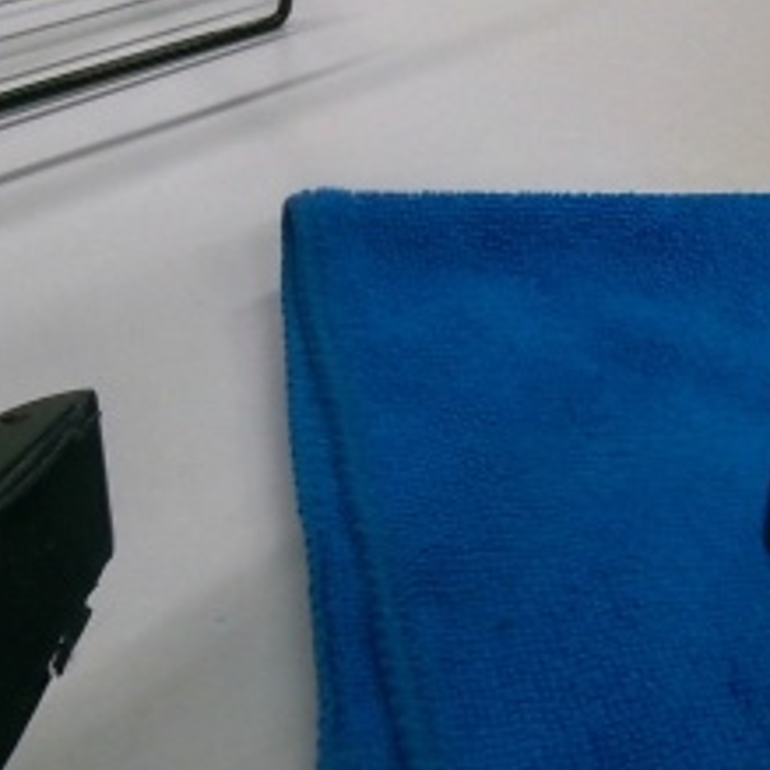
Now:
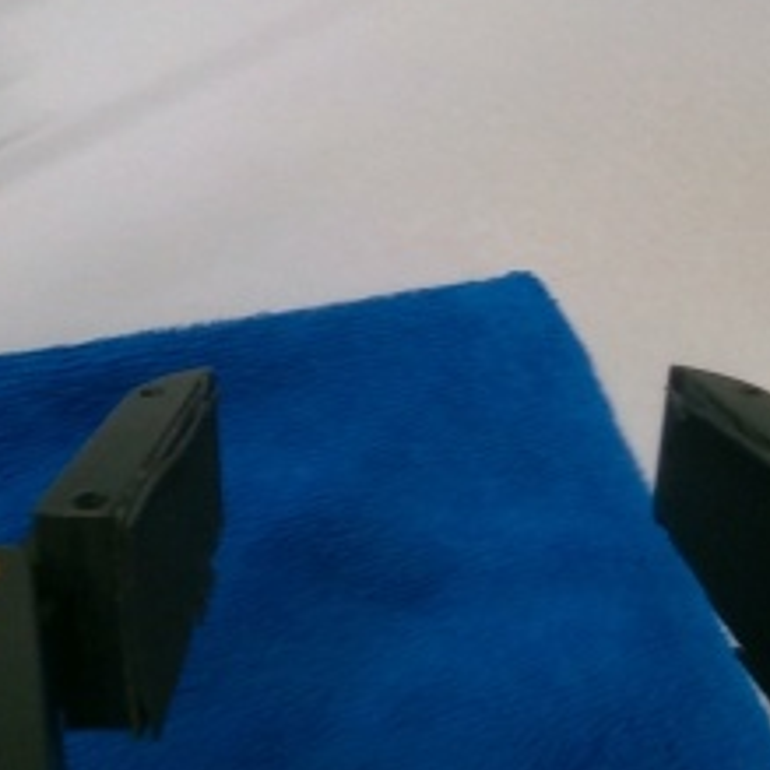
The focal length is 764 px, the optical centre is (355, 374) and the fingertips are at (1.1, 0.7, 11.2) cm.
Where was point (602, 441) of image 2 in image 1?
out of view
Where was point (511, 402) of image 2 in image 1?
out of view
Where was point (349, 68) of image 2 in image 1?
[624, 43]
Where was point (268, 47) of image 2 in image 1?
[554, 19]
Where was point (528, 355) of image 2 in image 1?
out of view
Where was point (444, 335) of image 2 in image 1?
out of view
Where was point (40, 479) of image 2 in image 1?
[460, 296]
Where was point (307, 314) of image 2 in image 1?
[667, 197]
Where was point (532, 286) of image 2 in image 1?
out of view
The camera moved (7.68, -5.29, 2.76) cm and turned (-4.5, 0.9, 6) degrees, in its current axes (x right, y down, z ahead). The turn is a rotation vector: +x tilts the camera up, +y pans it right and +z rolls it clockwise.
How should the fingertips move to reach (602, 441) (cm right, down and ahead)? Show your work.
Same point in image 1: out of view, so can't triangulate
Depth ≈ 14.9 cm
Right of the camera = (x - centre x) × depth / focal length = (602 - 355) × 14.9 / 764 = 4.8 cm
Down from the camera = (y - centre y) × depth / focal length = (441 - 374) × 14.9 / 764 = 1.3 cm
Offset = (right, down, depth) - fingertips = (4.8, 1.3, 14.9) - (1.1, 0.7, 11.2) = (3.7, 0.6, 3.7) cm
Between the fingers? no
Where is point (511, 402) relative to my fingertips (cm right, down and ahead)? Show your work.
Same point in image 1: out of view, so can't triangulate
Depth ≈ 15.1 cm
Right of the camera = (x - centre x) × depth / focal length = (511 - 355) × 15.1 / 764 = 3.1 cm
Down from the camera = (y - centre y) × depth / focal length = (402 - 374) × 15.1 / 764 = 0.6 cm
Offset = (right, down, depth) - fingertips = (3.1, 0.6, 15.1) - (1.1, 0.7, 11.2) = (2.0, -0.1, 3.9) cm
Between the fingers? no
